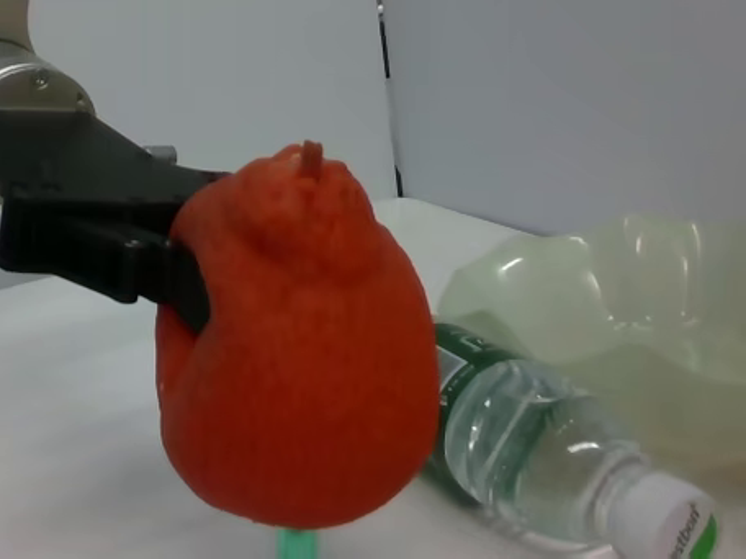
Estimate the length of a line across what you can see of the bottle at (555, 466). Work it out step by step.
Real span ≈ 5.8 cm
Opposite edges: (517, 525), (598, 404)
Span in pixels = √((598 − 517)² + (525 − 404)²) = 146 px
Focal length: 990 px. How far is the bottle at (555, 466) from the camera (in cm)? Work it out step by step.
Depth = focal length × real span ÷ span in pixels = 990 × 5.8 ÷ 146 = 39.3 cm
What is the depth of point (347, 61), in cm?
89.9
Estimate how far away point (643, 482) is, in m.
0.330
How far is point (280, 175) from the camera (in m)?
0.205
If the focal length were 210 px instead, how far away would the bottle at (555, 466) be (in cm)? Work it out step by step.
Depth = focal length × real span ÷ span in pixels = 210 × 5.8 ÷ 146 = 8.3 cm
